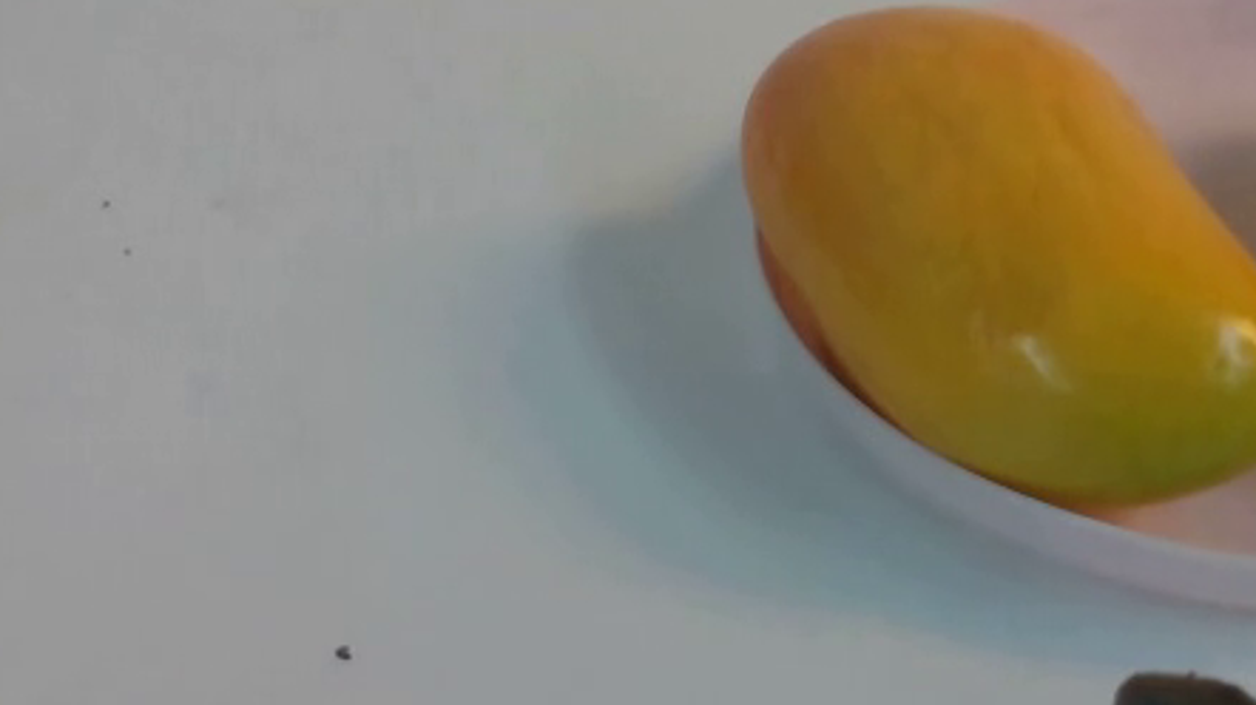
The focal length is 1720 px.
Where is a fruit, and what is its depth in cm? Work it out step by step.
Pixel: (987, 234)
Edge pixels: (856, 387), (1163, 148)
Span in the image = sqrt((1163 - 856)^2 + (387 - 148)^2) = 389 px
Actual span ≈ 6.2 cm
Distance from the camera = focal length * actual span / span in the image = 1720 * 6.2 / 389 = 27.4 cm
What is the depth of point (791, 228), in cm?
30.4
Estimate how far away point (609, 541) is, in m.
0.303
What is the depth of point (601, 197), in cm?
38.2
